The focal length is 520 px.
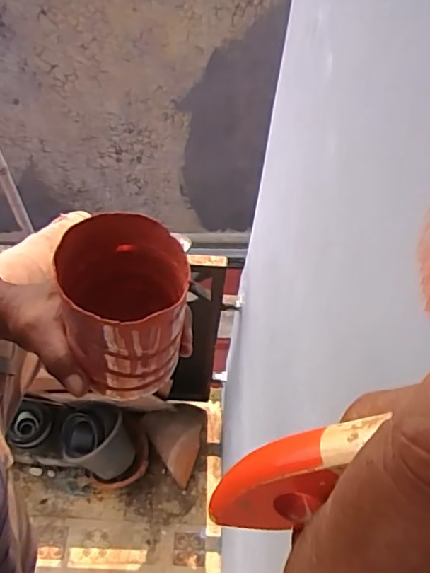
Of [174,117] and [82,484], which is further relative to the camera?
[174,117]

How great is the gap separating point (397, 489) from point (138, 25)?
8.255ft

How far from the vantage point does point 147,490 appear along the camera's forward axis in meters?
1.93

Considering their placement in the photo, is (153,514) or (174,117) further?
(174,117)

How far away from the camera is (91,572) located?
1765mm

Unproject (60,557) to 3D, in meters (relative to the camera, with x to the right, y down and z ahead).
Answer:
(-0.546, 0.959, 1.782)

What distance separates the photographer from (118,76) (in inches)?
97.70

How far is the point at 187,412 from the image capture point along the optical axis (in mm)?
2034

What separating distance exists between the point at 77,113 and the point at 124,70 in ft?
1.12

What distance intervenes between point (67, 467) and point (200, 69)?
1828mm

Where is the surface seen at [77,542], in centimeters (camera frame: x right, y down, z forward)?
(-49.6, 92.1, 182.0)

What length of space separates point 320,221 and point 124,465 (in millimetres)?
1168

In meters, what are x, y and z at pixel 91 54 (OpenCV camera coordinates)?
(-0.563, -1.051, 2.388)

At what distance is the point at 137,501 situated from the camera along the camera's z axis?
6.279 feet

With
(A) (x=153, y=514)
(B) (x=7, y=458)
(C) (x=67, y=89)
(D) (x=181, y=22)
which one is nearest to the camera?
(B) (x=7, y=458)

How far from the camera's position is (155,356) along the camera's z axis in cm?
34.4

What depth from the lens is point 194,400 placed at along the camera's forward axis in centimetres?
206.9

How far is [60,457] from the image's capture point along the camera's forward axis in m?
1.84

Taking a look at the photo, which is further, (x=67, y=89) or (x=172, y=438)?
(x=67, y=89)

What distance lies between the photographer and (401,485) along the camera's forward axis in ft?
0.31

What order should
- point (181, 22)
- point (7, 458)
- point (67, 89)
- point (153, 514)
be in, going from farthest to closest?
point (67, 89) → point (181, 22) → point (153, 514) → point (7, 458)

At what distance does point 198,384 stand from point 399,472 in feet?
6.10
